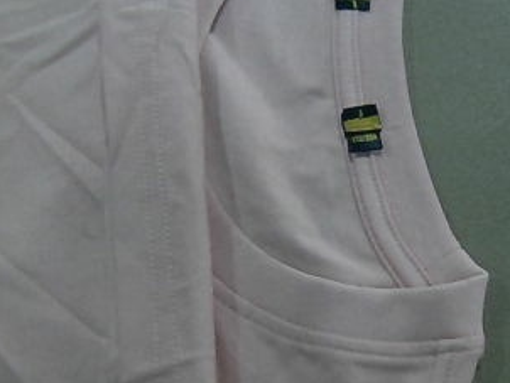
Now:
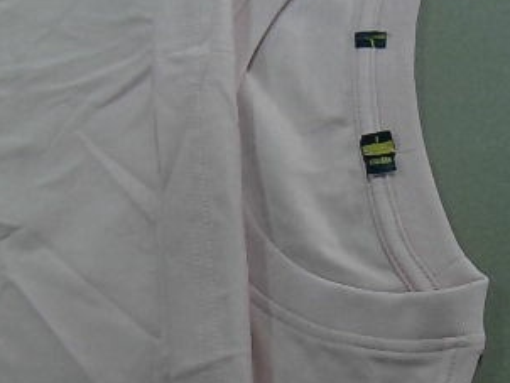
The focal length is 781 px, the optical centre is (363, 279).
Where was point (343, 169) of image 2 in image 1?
[321, 146]
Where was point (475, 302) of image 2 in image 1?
[473, 300]
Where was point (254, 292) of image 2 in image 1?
[218, 286]
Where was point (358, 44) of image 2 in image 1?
[339, 6]
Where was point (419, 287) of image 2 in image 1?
[409, 282]
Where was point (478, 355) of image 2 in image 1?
[477, 360]
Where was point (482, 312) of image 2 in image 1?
[481, 312]
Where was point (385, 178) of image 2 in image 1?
[370, 157]
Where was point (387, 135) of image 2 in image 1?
[372, 109]
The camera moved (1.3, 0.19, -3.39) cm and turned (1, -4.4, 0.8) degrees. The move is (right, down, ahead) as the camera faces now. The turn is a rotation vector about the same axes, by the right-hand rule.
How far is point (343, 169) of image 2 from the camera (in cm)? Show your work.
In image 1: (321, 146)
Lens distortion: small
Without the rotation = (321, 146) rotated by (-1, 4.4, -0.8) degrees = (379, 160)
Disparity in x = 379 - 343 = 36 px
Pixels from centre = 379 - 363 = 16 px
Depth = (focal length × move right - pixels from centre × move ahead) / disparity = (781 × 1.3 - 16 × (-3.39)) / 36 = (1015.3 - (-54.24)) / 36 = 1069.54 / 36 = 29.7 cm
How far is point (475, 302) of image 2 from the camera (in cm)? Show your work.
In image 1: (473, 300)
Lens distortion: small
Without the rotation = (473, 300) rotated by (-1, 4.4, -0.8) degrees = (535, 312)
Disparity in x = 535 - 475 = 60 px
Pixels from centre = 535 - 363 = 172 px
Depth = (focal length × move right - pixels from centre × move ahead) / disparity = (781 × 1.3 - 172 × (-3.39)) / 60 = (1015.3 - (-583.08)) / 60 = 1598.38 / 60 = 26.6 cm
